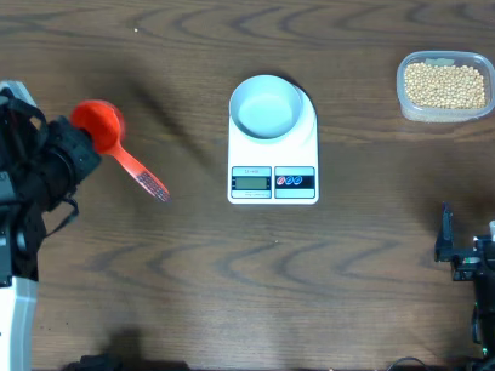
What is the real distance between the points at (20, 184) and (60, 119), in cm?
9.9
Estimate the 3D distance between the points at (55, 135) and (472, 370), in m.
0.553
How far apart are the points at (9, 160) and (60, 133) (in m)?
0.095
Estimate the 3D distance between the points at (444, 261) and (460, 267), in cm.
4.5
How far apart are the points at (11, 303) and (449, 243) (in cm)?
52.5
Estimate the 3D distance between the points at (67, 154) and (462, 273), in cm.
51.0
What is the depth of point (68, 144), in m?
0.589
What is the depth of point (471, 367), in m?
0.666
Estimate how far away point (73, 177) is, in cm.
60.6
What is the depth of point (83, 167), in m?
0.599
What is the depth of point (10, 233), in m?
0.441
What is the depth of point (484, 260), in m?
0.687
